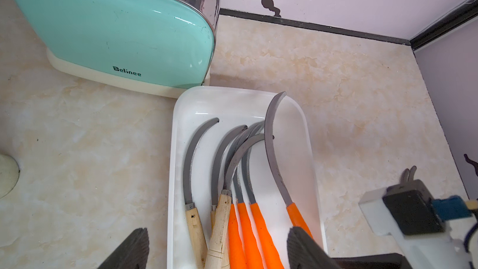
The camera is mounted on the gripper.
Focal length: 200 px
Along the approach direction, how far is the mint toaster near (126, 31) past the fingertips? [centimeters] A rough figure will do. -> 20
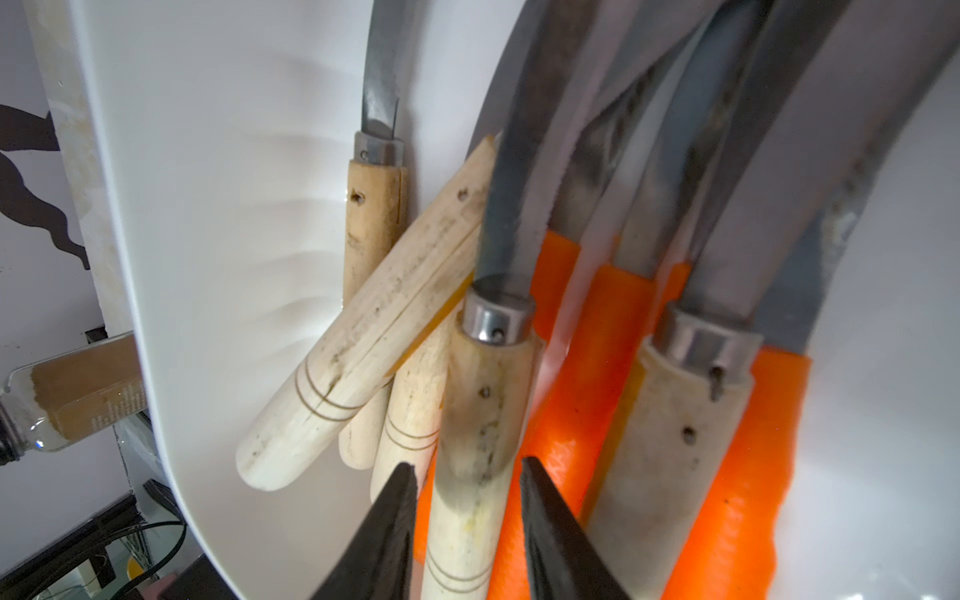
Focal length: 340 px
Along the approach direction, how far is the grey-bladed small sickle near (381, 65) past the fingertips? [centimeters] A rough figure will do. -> 6
